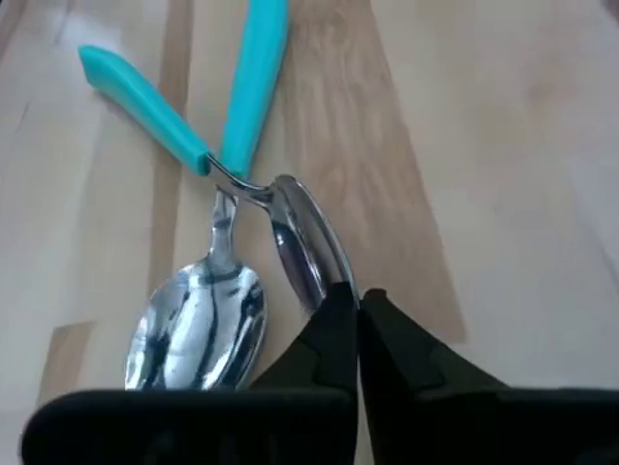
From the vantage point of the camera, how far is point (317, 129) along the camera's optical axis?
0.472ft

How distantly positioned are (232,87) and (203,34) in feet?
0.163

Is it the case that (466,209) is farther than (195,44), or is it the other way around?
(195,44)

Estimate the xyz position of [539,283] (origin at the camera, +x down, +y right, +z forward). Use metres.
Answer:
(0.013, 0.060, 0.108)

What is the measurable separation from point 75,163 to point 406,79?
12.7cm

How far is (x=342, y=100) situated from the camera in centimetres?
14.8

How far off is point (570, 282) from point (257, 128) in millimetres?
106

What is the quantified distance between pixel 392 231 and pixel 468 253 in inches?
0.86

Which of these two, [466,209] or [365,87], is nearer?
[466,209]

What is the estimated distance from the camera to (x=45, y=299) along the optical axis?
132 mm

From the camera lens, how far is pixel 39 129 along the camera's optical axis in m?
0.170

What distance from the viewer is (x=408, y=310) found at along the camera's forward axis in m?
0.111

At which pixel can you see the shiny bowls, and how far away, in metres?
(197, 310), 0.118 metres

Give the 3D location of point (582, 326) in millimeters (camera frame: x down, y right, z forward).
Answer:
(23, 68, 101)

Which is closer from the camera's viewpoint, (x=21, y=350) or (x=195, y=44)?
(x=21, y=350)

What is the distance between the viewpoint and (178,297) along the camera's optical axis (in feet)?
0.394

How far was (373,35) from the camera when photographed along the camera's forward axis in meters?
0.160

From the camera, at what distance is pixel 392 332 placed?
7.7 cm
